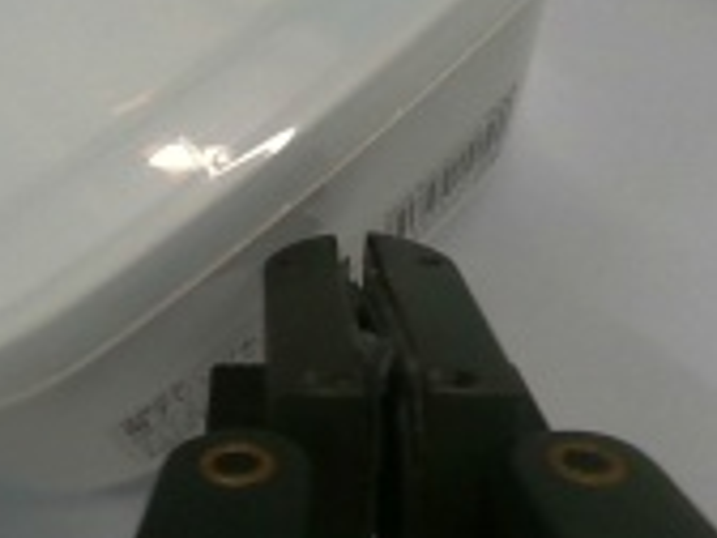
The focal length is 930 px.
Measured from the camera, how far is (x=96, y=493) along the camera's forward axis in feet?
0.446

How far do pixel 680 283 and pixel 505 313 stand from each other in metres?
0.027

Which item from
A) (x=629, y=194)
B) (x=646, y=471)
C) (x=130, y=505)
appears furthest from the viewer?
(x=629, y=194)

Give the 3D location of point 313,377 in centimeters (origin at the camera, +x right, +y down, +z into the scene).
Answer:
(-0.4, 0.9, 7.9)

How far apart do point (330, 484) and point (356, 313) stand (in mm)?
23

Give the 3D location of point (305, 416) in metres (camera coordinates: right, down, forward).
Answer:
(-0.005, 0.012, 0.076)

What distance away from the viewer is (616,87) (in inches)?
6.40

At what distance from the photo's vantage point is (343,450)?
0.077 metres

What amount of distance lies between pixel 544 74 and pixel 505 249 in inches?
1.36

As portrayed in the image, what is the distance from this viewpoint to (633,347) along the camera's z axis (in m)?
0.143

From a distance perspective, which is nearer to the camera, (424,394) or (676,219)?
(424,394)

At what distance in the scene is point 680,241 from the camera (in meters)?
0.150

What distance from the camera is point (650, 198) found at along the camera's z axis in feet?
0.503

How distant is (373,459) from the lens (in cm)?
7.9

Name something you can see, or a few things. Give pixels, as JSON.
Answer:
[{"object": "container", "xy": [10, 23]}]

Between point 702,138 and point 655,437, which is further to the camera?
point 702,138

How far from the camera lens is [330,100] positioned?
0.089 meters
